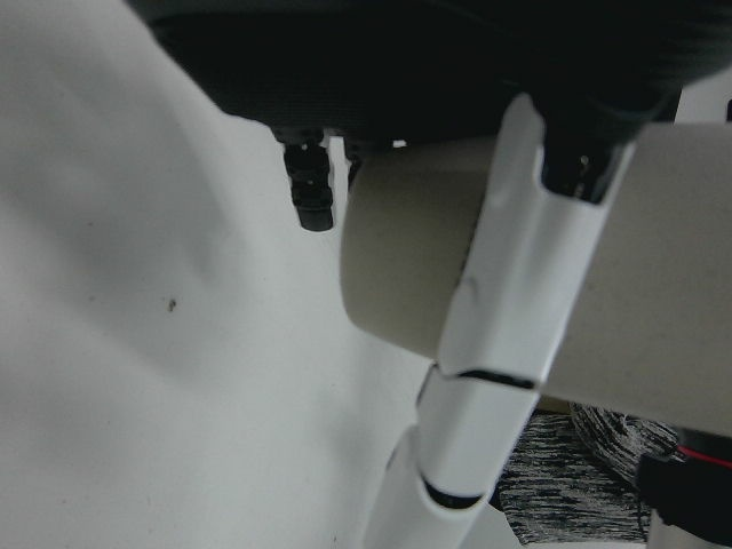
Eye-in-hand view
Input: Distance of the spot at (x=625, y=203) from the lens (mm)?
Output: ~92 mm
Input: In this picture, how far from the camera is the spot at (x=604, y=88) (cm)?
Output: ~6.7 cm
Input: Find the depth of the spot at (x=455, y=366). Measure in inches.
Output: ~3.4 in
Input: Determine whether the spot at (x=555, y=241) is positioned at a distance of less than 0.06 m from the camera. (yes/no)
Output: No
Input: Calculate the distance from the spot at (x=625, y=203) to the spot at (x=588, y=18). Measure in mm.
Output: ~40 mm
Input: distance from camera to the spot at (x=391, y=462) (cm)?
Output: ~10.5 cm
